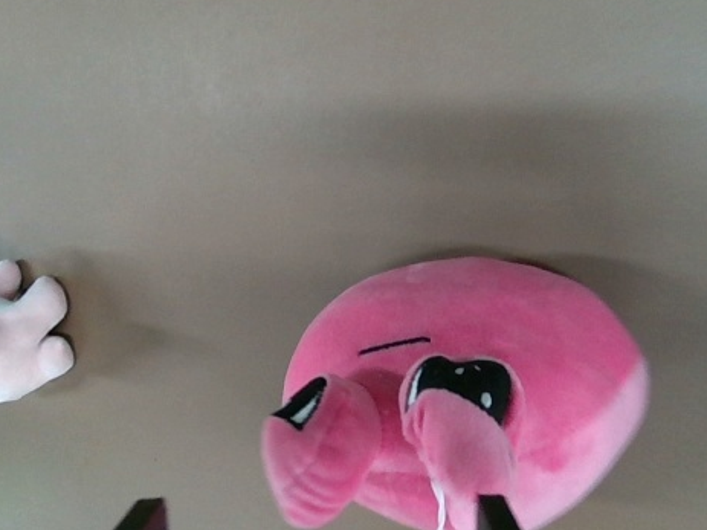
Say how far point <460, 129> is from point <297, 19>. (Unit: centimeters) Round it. ~13cm.
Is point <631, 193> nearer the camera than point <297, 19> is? Yep.
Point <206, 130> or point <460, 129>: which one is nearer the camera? Point <460, 129>.
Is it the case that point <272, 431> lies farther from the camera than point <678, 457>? Nope.
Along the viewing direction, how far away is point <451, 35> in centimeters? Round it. ~34cm.
